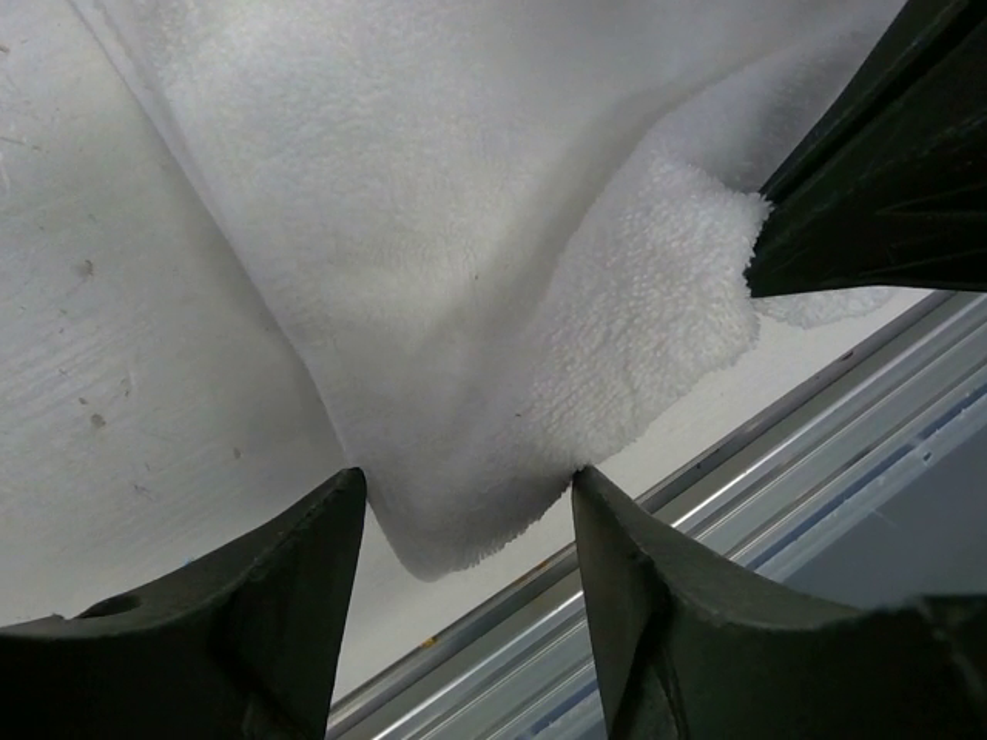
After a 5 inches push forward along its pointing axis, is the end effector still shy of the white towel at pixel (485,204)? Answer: nope
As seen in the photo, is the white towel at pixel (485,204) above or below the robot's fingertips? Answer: above
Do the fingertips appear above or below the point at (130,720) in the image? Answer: above
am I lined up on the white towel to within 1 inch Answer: nope
